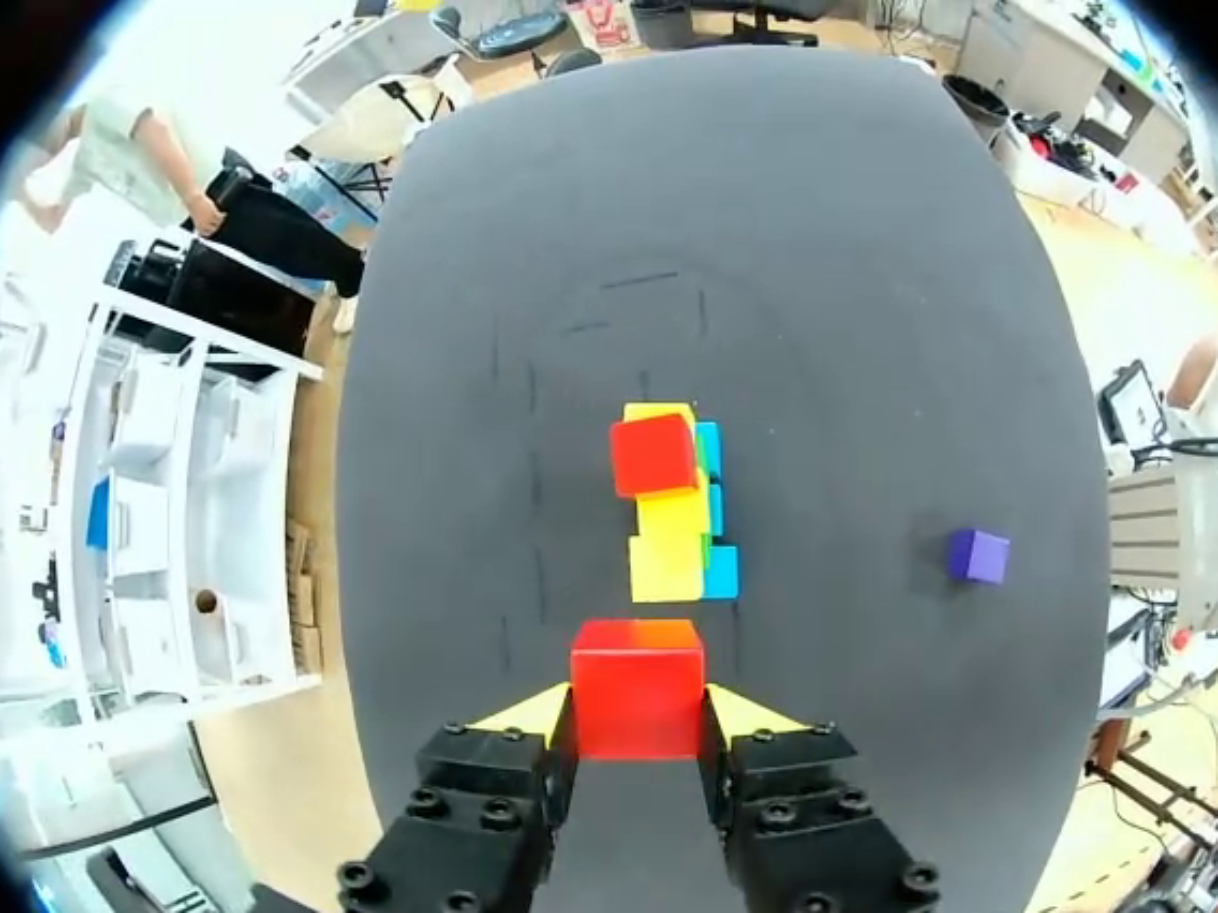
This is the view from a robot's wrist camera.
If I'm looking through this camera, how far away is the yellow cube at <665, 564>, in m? It's 0.201 m away.
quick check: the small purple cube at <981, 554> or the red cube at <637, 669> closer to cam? Looks like the red cube.
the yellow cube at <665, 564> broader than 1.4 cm Yes
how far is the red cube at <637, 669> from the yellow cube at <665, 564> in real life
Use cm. It comes to 9.8 cm.
